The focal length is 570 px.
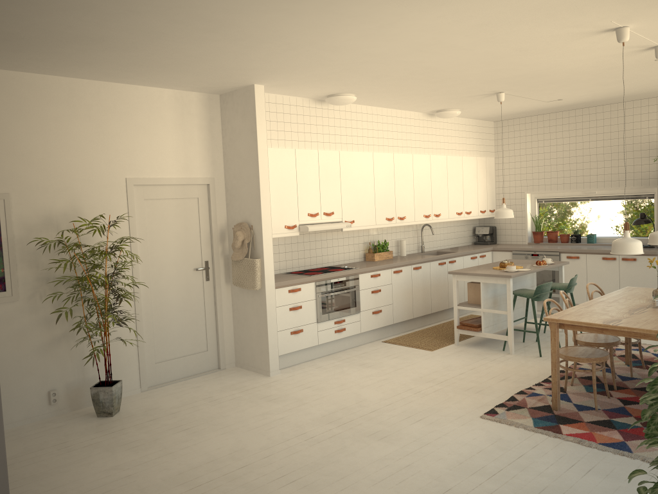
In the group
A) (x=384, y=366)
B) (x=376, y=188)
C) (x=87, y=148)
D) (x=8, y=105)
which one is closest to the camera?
(x=8, y=105)

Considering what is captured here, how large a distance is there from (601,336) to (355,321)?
104 inches

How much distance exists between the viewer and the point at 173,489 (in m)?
3.51

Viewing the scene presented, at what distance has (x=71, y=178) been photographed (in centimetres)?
496

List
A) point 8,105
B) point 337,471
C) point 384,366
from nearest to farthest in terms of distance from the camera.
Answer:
1. point 337,471
2. point 8,105
3. point 384,366

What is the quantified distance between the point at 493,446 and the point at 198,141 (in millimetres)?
3958

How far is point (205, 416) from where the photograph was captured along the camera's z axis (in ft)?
15.5

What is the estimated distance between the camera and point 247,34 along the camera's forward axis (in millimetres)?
3949

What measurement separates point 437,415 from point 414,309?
2988 mm

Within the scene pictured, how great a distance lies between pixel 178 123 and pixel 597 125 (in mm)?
5799

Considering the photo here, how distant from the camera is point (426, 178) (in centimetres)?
795

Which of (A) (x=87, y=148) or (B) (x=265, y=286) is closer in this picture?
(A) (x=87, y=148)

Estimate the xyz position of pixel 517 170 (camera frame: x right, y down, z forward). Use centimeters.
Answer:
(296, -114, 894)

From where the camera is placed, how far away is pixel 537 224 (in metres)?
8.76

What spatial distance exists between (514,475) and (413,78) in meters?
3.74

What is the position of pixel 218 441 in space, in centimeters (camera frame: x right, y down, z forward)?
(-82, 146, 419)

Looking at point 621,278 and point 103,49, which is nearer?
point 103,49

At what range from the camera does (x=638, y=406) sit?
4436 millimetres

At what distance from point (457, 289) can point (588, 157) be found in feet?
10.7

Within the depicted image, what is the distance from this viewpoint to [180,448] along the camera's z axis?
4112 mm

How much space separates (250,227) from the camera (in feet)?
19.0

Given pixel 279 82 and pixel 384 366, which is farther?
pixel 384 366

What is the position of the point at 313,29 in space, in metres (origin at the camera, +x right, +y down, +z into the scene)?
(-0.10, -1.46, 3.90)
